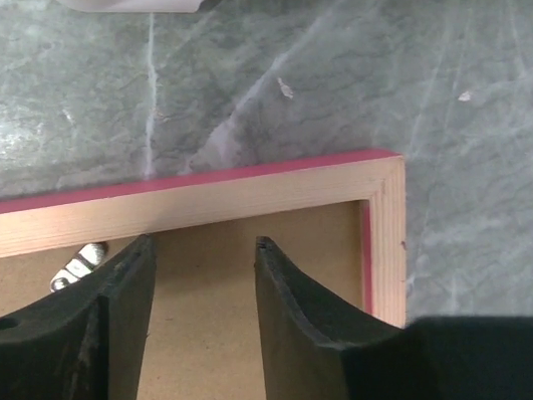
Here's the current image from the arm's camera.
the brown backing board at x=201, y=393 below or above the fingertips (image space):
Below.
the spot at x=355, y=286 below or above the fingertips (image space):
Below.
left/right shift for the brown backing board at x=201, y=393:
Left by 0.2 cm.
